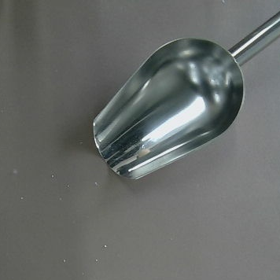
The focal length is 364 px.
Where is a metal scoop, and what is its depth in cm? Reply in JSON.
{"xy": [174, 106], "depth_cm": 33.6}
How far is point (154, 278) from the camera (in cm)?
35.5
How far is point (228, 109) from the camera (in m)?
0.326
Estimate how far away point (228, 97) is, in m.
0.326
